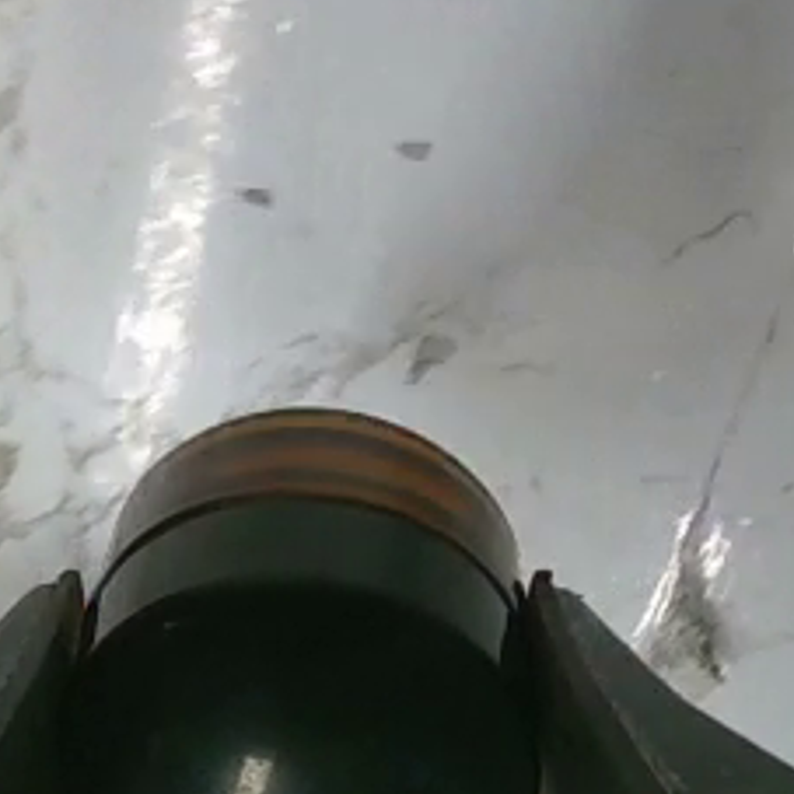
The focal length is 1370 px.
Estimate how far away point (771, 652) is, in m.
0.20
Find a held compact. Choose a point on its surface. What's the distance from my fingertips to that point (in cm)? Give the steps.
Where the fingertips would meet: pixel (308, 621), depth ~ 14.9 cm
Held compact: pixel (302, 704), depth ~ 12.3 cm
Forward = object depth - fingertip depth = 12.3 - 14.9 = -2.6 cm
Right of the fingertips ~ 0.0 cm
Down from the fingertips ~ 0.4 cm
Straight-line distance = sqrt(forward**2 + right**2 + down**2) = sqrt((-2.6)**2 + 0.0**2 + 0.4**2) = 2.6 cm
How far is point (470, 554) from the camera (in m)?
0.13
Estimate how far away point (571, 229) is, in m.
0.18
